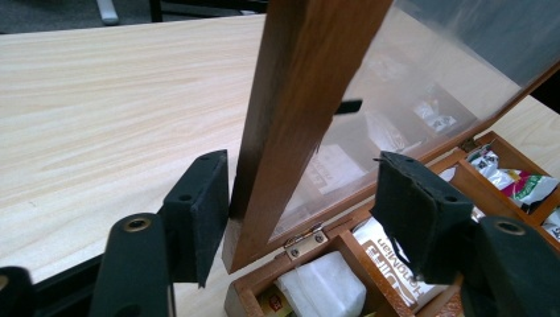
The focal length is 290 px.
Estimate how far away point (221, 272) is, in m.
0.18
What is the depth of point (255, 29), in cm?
38.1
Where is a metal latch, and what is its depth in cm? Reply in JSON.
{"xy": [305, 241], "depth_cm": 15.0}
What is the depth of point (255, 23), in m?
0.39
